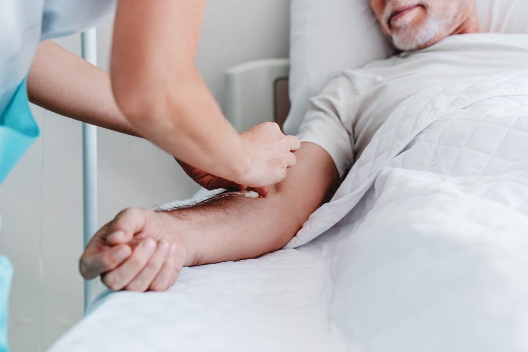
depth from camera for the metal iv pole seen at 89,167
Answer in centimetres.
I'd say 135.9 cm.
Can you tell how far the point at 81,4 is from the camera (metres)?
The point at 81,4 sits about 0.905 m away.
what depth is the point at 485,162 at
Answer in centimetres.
Roughly 97.2 cm from the viewpoint.
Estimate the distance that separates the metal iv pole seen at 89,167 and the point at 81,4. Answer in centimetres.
Close to 53.7 cm.
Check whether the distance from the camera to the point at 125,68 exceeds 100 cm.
No
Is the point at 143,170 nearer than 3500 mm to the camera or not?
Yes
